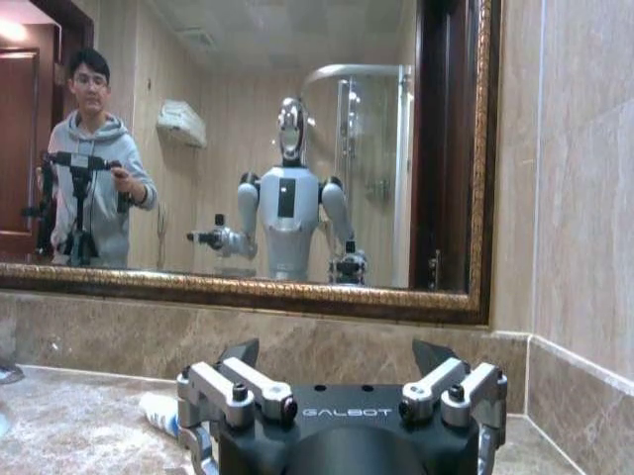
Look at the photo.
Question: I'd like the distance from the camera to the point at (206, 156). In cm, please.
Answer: Somewhere near 236.0 cm.

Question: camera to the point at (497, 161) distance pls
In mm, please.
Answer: Roughly 647 mm from the viewpoint.

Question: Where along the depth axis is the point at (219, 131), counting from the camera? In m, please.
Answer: It's roughly 2.350 m from the lens.

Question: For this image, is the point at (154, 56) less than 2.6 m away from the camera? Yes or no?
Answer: Yes.

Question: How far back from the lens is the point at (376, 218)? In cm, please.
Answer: That's 221.4 cm.

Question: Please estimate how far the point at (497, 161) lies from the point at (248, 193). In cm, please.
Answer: I get 92.2 cm.

